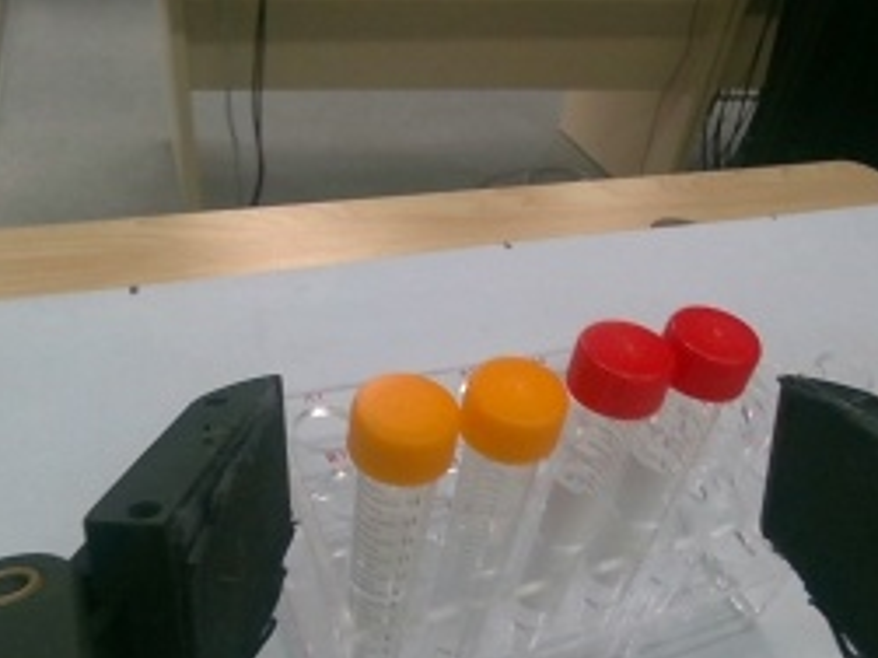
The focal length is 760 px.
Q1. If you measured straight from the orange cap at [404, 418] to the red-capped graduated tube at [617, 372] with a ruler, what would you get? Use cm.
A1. 4.4 cm

